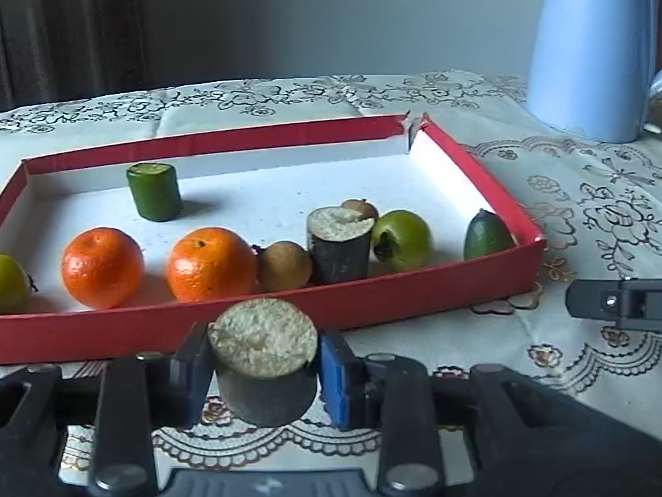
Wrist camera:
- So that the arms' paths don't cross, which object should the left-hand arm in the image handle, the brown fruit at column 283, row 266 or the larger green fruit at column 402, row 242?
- the brown fruit
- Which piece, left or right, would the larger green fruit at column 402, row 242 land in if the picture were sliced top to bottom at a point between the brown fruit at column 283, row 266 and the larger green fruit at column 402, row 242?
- right
